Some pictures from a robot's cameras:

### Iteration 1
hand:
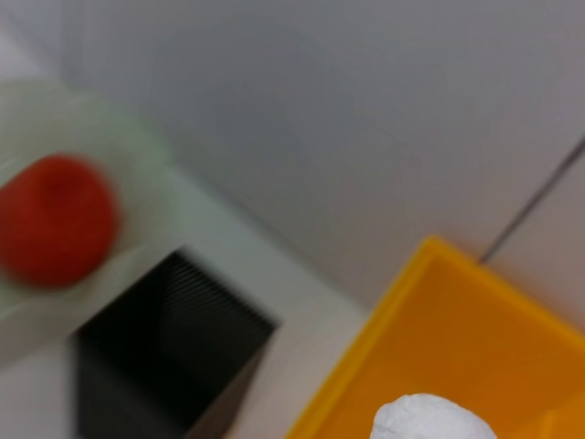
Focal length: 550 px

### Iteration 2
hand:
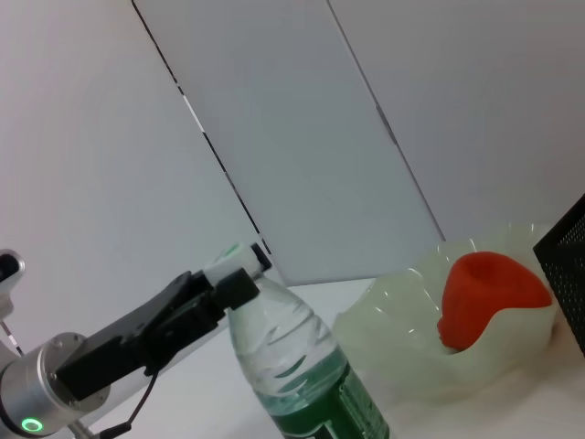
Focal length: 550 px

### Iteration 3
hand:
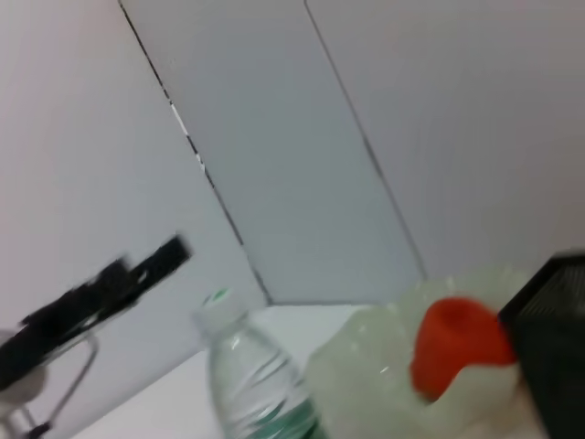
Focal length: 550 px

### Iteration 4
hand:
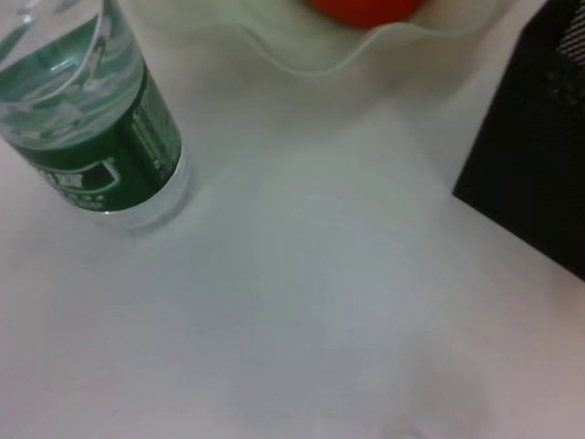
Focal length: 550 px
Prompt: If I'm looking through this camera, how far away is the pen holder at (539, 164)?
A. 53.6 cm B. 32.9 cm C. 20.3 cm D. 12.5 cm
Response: C.

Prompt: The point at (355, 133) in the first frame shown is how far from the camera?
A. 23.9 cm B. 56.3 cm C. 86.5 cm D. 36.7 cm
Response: D.

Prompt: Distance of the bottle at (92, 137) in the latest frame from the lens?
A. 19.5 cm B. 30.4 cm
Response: A.

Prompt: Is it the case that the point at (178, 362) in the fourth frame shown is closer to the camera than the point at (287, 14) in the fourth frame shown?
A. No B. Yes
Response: B.

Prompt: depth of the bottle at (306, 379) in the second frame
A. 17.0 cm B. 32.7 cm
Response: B.

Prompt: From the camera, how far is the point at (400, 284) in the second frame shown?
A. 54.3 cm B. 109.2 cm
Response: A.

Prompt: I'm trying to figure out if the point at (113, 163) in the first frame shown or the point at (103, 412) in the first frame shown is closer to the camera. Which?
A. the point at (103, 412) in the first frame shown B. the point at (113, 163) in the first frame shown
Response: A.

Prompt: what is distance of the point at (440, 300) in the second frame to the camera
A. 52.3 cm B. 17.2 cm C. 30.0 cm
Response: A.

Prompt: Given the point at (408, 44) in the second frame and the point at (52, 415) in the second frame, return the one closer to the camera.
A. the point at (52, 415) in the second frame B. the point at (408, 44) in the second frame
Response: A.

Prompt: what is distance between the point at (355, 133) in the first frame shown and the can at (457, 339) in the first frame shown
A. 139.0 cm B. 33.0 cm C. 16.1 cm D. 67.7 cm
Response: C.

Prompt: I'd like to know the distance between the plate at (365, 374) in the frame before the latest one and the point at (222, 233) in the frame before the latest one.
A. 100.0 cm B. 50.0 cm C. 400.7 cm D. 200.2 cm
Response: B.

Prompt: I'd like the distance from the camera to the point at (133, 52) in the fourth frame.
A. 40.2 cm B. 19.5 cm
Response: B.

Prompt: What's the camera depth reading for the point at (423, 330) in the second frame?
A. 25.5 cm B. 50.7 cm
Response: B.

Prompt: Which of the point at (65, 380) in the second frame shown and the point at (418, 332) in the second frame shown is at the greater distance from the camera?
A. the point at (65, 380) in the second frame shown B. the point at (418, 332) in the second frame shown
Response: B.

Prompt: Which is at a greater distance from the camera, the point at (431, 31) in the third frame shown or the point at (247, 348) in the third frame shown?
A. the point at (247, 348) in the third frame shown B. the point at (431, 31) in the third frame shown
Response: B.

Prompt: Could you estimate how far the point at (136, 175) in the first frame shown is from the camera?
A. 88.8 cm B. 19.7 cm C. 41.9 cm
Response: C.

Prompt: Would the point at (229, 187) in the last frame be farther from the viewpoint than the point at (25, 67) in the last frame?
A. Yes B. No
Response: A.

